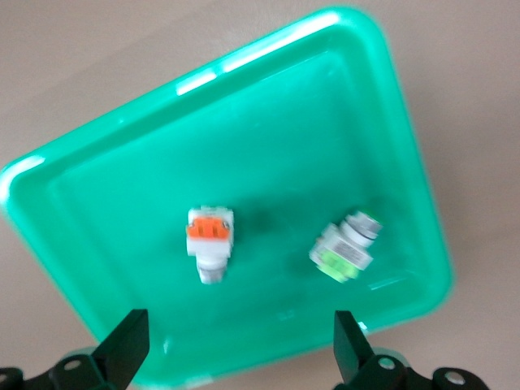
how far is the orange block at (211,240) off the gripper centerline, left or right?
(1) left by 3 cm
(2) right by 3 cm
(1) left by 3 cm
how far is the light-green block at (344,248) off the gripper centerline, left or right?
(1) right by 8 cm
(2) left by 8 cm
(1) right by 8 cm
Camera frame question: should the TCP go up or down to point at the orange block at (211,240)?
(1) down
(2) up
(2) up
In the direction the gripper is pointing, how far off is the orange block at (211,240)?
(1) 5 cm
(2) 10 cm
(2) 10 cm
